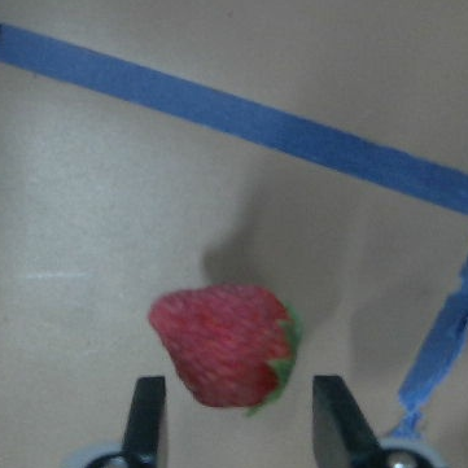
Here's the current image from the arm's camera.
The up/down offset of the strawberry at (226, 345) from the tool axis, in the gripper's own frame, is 2.4 cm up.
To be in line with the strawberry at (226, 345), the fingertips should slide 0.4 cm to the left.
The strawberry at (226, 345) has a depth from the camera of 14.3 cm.
